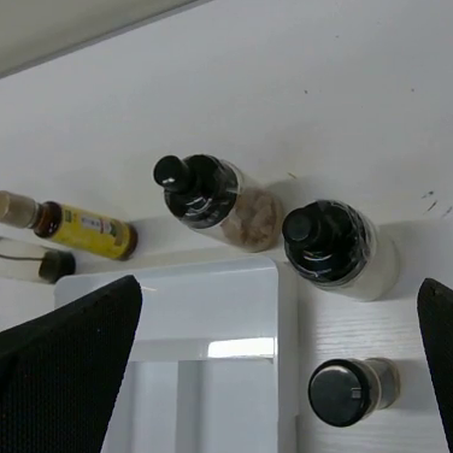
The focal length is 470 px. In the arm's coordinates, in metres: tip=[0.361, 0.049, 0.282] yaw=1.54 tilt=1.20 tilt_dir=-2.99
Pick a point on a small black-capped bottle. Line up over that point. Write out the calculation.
Small black-capped bottle: pixel (348, 390)
Going straight down, the gripper lands at: (427, 335)
Gap right in the image: about -0.032 m
Gap up in the image: about -0.039 m
Image right, in the arm's axes = (cos(yaw), sin(yaw)) = (cos(1.54), sin(1.54)) = (0.031, 1.000)
Image up, in the arm's axes = (-sin(yaw), cos(yaw)) = (-1.000, 0.031)
Move = gap right * image right + gap up * image up = -0.032 * (0.031, 1.000) + (-0.039) * (-1.000, 0.031) = (0.038, -0.033) m
New position = tip + move = (0.361, 0.049) + (0.038, -0.033) = (0.399, 0.016) m
Distance to move = sqrt(0.038^2 + (-0.033)^2) = 0.050 m
Lined up before the move (within 0.02 m)? 0.050 >= 0.02, so no
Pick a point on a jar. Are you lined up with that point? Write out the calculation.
Jar: pixel (211, 198)
Going straight down, the gripper lands at: (427, 335)
Gap right in the image: about -0.137 m
Gap up in the image: about 0.100 m
Image right, in the arm's axes = (cos(yaw), sin(yaw)) = (cos(1.54), sin(1.54)) = (0.031, 1.000)
Image up, in the arm's axes = (-sin(yaw), cos(yaw)) = (-1.000, 0.031)
Move = gap right * image right + gap up * image up = -0.137 * (0.031, 1.000) + 0.100 * (-1.000, 0.031) = (-0.104, -0.134) m
New position = tip + move = (0.361, 0.049) + (-0.104, -0.134) = (0.257, -0.085) m
Distance to move = sqrt((-0.104)^2 + (-0.134)^2) = 0.170 m
Lined up (within 0.02 m)? 0.170 >= 0.02, so no
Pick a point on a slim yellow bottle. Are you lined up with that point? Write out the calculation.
Slim yellow bottle: pixel (96, 234)
Going straight down, the gripper lands at: (427, 335)
Gap right in the image: about -0.308 m
Gap up in the image: about 0.102 m
Image right, in the arm's axes = (cos(yaw), sin(yaw)) = (cos(1.54), sin(1.54)) = (0.031, 1.000)
Image up, in the arm's axes = (-sin(yaw), cos(yaw)) = (-1.000, 0.031)
Move = gap right * image right + gap up * image up = -0.308 * (0.031, 1.000) + 0.102 * (-1.000, 0.031) = (-0.112, -0.305) m
New position = tip + move = (0.361, 0.049) + (-0.112, -0.305) = (0.249, -0.256) m
Distance to move = sqrt((-0.112)^2 + (-0.305)^2) = 0.325 m
Lined up (within 0.02 m)? 0.325 >= 0.02, so no
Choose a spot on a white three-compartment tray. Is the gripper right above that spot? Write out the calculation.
White three-compartment tray: pixel (201, 442)
Going straight down, the gripper lands at: (427, 335)
Gap right in the image: about -0.208 m
Gap up in the image: about -0.092 m
Image right, in the arm's axes = (cos(yaw), sin(yaw)) = (cos(1.54), sin(1.54)) = (0.031, 1.000)
Image up, in the arm's axes = (-sin(yaw), cos(yaw)) = (-1.000, 0.031)
Move = gap right * image right + gap up * image up = -0.208 * (0.031, 1.000) + (-0.092) * (-1.000, 0.031) = (0.086, -0.211) m
New position = tip + move = (0.361, 0.049) + (0.086, -0.211) = (0.447, -0.162) m
Distance to move = sqrt(0.086^2 + (-0.211)^2) = 0.228 m
Lined up (within 0.02 m)? 0.228 >= 0.02, so no
